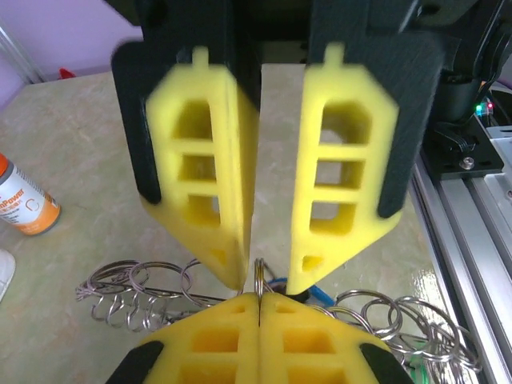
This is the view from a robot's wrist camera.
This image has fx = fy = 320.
[request] How far is the orange-and-white plastic pill bottle from the end of the gripper fingers (centimetres)? Digits only.
[reply] 37.6
